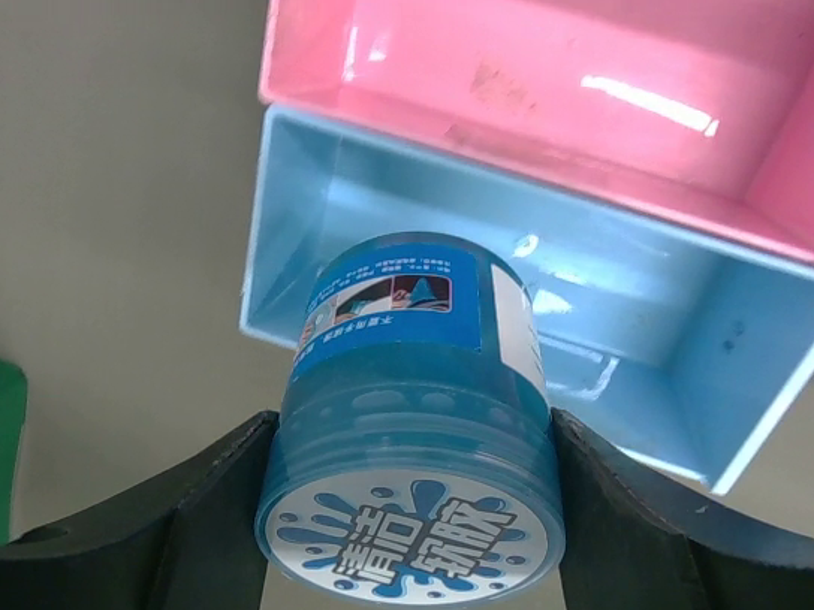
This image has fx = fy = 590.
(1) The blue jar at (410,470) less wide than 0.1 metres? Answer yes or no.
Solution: Yes
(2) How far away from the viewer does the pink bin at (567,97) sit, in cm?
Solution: 21.0
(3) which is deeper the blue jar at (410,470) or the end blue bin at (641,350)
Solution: end blue bin
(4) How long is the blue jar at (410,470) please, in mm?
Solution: 89
